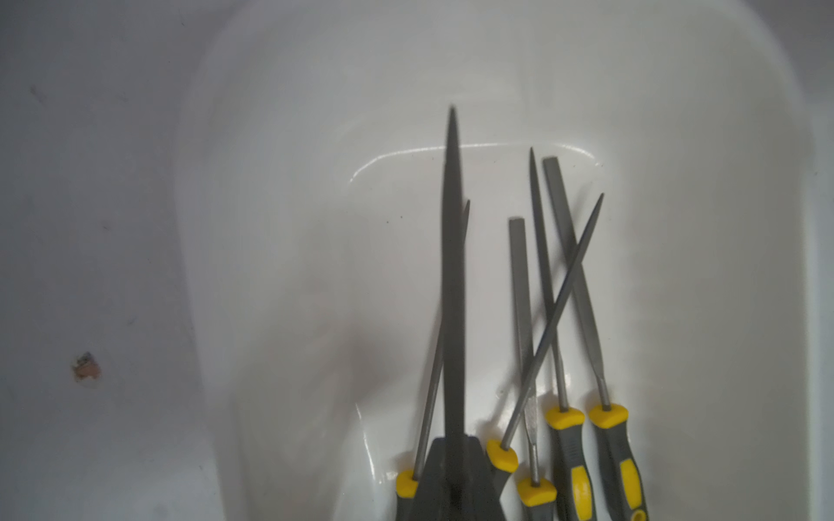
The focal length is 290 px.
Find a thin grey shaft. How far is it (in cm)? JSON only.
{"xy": [574, 263], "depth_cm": 14.6}
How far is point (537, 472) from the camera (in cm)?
15.0
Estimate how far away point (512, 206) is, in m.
0.143
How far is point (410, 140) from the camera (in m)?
0.132
